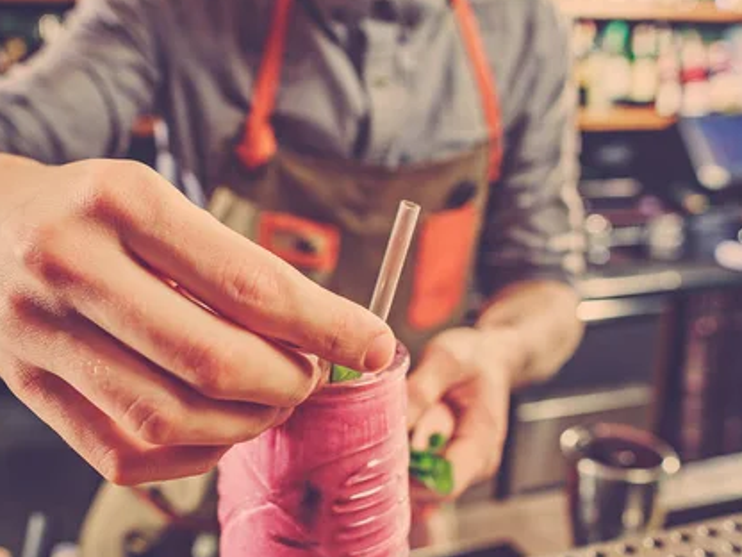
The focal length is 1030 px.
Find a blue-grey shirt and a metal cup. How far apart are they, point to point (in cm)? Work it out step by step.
Blue-grey shirt: pixel (325, 74), depth ≈ 111.3 cm
Metal cup: pixel (614, 481), depth ≈ 80.0 cm
Offset in the image plane ≈ 41.8 cm
Depth offset = 111.3 - 80.0 = 31.3 cm
Total distance = √(offset in the image plane² + depth offset²) = √(41.8² + 31.3²) = 52.2 cm
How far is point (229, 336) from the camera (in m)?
0.542
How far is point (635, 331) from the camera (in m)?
2.069
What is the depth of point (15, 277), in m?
0.561
